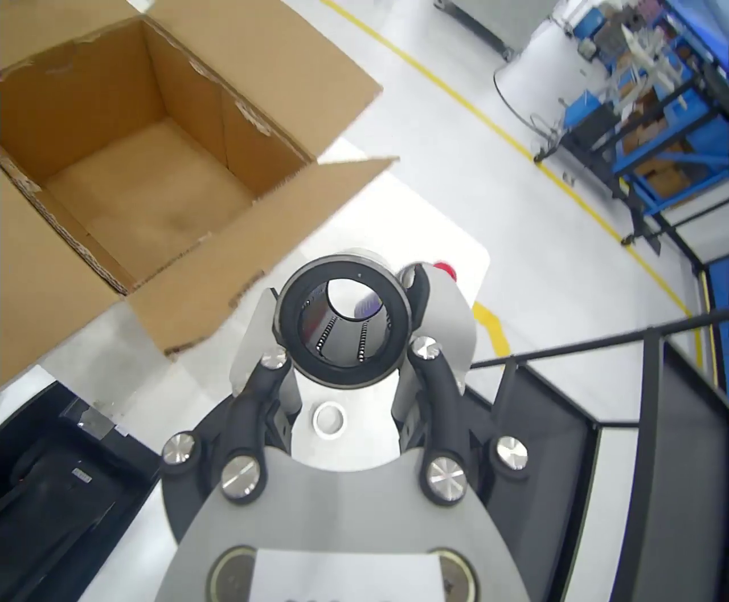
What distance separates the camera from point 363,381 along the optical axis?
0.11 meters

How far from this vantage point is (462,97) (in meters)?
1.97

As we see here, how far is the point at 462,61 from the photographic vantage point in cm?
219.2

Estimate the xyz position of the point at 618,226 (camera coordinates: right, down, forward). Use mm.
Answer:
(2163, -550, 2054)

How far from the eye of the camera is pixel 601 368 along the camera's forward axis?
145.3 centimetres

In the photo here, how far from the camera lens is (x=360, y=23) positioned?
1.91 meters

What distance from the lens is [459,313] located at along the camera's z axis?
0.10 m

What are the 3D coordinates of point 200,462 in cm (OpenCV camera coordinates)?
(-4.0, 4.4, 7.0)

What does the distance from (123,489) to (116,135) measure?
685 millimetres

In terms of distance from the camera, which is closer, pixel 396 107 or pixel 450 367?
pixel 450 367

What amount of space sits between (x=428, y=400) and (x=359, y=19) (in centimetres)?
279.5

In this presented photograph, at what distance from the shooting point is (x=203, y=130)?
396 mm

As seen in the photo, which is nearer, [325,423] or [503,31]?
[325,423]

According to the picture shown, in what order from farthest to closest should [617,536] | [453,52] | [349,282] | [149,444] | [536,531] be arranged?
[453,52], [617,536], [536,531], [349,282], [149,444]

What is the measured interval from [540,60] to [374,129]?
2.96 metres

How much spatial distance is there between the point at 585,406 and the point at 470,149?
1665 mm

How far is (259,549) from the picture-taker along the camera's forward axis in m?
0.04

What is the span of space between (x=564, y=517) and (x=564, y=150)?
2708 mm

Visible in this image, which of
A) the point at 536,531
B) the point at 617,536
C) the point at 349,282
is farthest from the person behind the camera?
the point at 617,536

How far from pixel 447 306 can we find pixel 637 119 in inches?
110.67

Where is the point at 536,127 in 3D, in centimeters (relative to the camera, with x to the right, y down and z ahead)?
(155.7, -140.7, 218.2)

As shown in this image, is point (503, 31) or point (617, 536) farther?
point (503, 31)

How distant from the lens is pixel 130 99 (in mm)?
371
